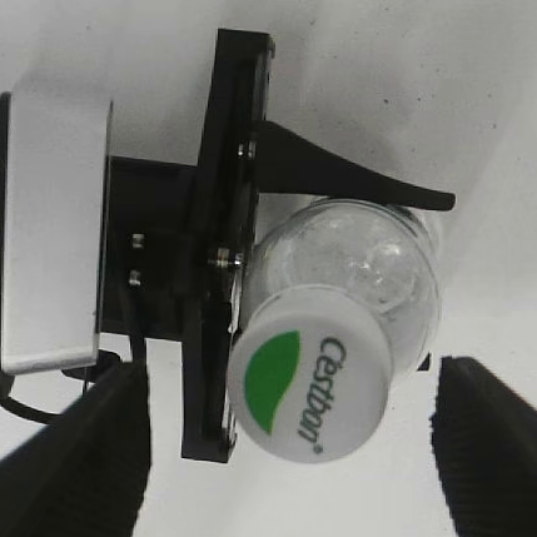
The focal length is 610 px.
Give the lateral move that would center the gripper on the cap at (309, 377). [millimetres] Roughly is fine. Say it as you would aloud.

Three millimetres to the right.

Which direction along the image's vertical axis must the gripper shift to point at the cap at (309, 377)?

Up.

